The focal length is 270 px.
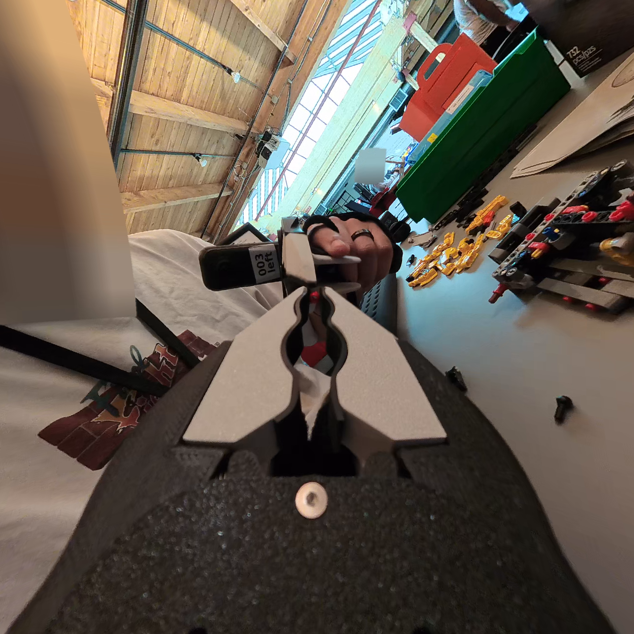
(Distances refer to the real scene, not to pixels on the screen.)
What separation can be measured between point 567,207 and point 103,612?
270 millimetres

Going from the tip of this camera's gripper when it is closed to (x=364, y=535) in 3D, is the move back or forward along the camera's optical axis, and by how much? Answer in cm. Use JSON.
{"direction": "back", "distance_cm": 10.7}

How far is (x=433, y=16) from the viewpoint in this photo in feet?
15.602

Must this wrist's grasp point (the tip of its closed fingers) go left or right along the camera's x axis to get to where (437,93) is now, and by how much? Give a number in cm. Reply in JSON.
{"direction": "right", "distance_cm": 52.0}

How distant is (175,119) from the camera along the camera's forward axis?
10.355 feet

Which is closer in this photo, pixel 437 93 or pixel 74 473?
pixel 74 473

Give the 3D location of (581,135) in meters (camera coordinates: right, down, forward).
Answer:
(0.278, -0.190, 0.280)

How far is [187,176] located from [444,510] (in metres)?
5.346

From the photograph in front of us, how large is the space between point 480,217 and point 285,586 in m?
0.416

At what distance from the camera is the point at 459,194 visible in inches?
20.29

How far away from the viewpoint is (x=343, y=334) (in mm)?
98

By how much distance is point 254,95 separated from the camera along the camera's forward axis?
4.296 meters

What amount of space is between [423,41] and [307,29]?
2.381 m

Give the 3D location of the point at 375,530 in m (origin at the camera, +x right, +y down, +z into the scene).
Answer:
(0.010, 0.037, 0.046)

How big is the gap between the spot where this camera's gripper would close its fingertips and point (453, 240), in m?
0.328

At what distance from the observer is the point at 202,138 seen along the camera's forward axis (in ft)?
13.311

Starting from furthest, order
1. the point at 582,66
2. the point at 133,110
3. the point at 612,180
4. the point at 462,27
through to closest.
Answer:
1. the point at 133,110
2. the point at 462,27
3. the point at 582,66
4. the point at 612,180

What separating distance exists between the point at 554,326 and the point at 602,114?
11.21 inches

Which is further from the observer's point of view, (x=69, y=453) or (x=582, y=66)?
(x=582, y=66)

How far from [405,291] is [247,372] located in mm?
383

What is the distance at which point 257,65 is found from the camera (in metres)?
3.950

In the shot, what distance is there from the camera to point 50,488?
18.6 centimetres

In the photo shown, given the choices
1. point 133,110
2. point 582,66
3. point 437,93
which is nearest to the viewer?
point 582,66

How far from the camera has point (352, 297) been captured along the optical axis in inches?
8.30

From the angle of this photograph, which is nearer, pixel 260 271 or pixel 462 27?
pixel 260 271

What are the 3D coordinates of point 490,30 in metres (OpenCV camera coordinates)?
(1.022, -1.684, 1.564)

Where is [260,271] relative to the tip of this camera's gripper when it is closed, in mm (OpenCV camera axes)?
(-61, -35, 138)
